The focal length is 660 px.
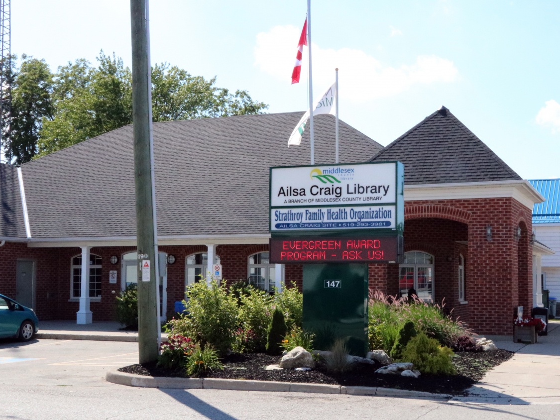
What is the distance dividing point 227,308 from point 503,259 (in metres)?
8.39

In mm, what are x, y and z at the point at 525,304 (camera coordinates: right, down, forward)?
(7544, 2900, 20305)

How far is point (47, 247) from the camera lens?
83.4 ft

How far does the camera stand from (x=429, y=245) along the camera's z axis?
73.6 feet

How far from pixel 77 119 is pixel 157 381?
36818 millimetres

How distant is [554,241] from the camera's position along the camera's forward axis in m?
36.1

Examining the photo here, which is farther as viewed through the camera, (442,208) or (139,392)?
(442,208)

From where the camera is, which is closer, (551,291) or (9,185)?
(9,185)

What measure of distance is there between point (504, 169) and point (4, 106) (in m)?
43.9

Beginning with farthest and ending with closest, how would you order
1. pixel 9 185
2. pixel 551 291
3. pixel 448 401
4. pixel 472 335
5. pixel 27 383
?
pixel 551 291, pixel 9 185, pixel 472 335, pixel 27 383, pixel 448 401

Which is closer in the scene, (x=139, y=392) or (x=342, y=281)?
(x=139, y=392)

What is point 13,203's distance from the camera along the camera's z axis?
26.2 metres

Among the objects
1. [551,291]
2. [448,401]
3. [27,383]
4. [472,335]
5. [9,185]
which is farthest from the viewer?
[551,291]

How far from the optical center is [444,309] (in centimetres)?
2258

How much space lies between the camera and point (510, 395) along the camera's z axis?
9980 mm

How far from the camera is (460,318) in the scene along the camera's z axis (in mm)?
24398

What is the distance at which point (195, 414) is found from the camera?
28.2ft

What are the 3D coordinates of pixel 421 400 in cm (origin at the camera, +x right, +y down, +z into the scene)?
(209, 280, 973)

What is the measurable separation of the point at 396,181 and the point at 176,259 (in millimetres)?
13573

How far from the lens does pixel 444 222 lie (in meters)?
22.9

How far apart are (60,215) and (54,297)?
3305 millimetres

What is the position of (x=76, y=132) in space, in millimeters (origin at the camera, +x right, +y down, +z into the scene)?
(-13952, -5339, 45234)

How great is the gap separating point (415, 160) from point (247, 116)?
11.9 m
